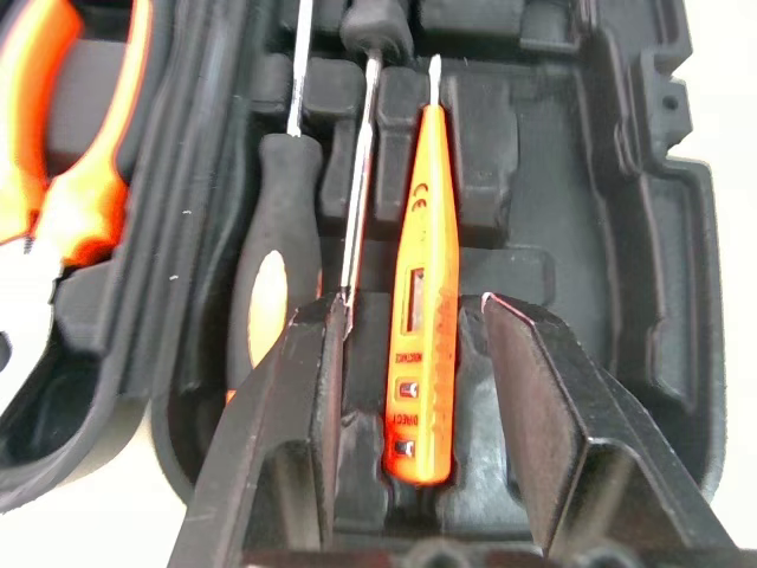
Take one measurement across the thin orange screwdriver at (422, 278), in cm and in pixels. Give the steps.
Actual size ≈ 1.7 cm
Opposite edges: (395, 277), (459, 280)
Apparent size = √((459 − 395)² + (280 − 277)²) = 64 px
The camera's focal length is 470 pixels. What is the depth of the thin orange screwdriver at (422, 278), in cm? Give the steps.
Distance from the camera = focal length × actual size ÷ apparent size = 470 × 1.7 ÷ 64 = 12.5 cm
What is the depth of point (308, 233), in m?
0.129
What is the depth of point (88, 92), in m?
0.142
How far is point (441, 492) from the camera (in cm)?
11.2
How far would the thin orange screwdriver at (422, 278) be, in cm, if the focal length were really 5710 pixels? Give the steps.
Distance from the camera = focal length × actual size ÷ apparent size = 5710 × 1.7 ÷ 64 = 151.7 cm
